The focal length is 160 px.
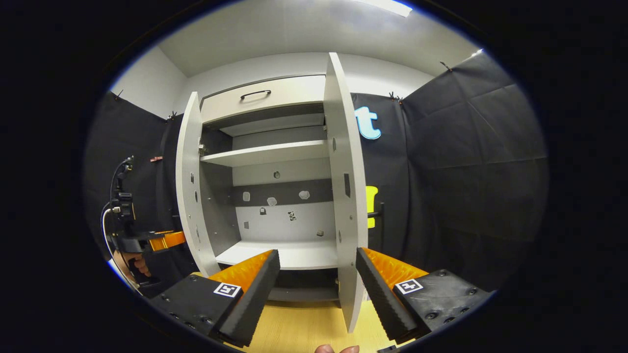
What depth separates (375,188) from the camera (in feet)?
3.171

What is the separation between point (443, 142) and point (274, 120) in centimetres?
91.1

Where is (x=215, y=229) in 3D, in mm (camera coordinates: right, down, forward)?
(-408, 226, 518)

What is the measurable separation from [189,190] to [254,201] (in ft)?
1.326

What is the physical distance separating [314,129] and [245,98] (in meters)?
0.394

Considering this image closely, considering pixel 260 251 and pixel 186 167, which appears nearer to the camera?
pixel 186 167

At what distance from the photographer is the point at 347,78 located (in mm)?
1016

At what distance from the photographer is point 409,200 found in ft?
3.222

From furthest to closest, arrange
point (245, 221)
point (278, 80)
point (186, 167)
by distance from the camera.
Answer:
point (245, 221) > point (278, 80) > point (186, 167)

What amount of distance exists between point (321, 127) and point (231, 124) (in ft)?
1.415

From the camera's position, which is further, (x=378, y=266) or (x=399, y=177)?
(x=399, y=177)

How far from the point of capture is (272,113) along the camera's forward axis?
0.496 m

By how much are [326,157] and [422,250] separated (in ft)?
3.127

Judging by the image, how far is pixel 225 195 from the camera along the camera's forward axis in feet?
2.144

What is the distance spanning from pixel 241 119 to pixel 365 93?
98.8 centimetres

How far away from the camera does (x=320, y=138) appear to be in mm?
752

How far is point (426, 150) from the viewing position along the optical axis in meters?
0.811

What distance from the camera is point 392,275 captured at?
8.0 centimetres

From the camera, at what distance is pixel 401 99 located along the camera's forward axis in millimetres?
985

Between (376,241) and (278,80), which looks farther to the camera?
(376,241)

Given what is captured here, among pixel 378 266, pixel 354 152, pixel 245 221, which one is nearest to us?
pixel 378 266

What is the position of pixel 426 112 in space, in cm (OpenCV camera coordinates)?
(73.0, -50.4, 74.1)

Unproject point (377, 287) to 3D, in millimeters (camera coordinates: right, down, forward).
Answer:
(41, 79, 74)
